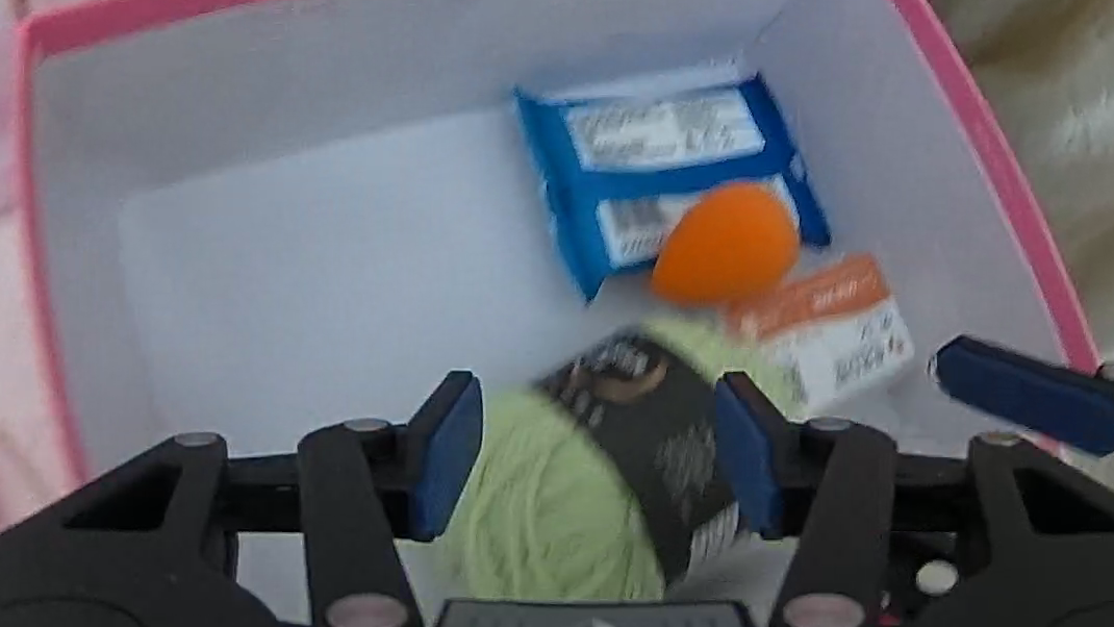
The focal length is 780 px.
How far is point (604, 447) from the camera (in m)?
0.198
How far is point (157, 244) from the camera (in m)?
0.242
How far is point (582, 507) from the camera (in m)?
0.188
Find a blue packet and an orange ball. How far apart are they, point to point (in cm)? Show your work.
Blue packet: at (626, 165), depth ≈ 29.1 cm
Orange ball: at (730, 249), depth ≈ 25.7 cm
Offset across the image ≈ 4.5 cm
Depth offset = 29.1 - 25.7 = 3.4 cm
Straight-line distance = √(offset across the image² + depth offset²) = √(4.5² + 3.4²) = 5.6 cm
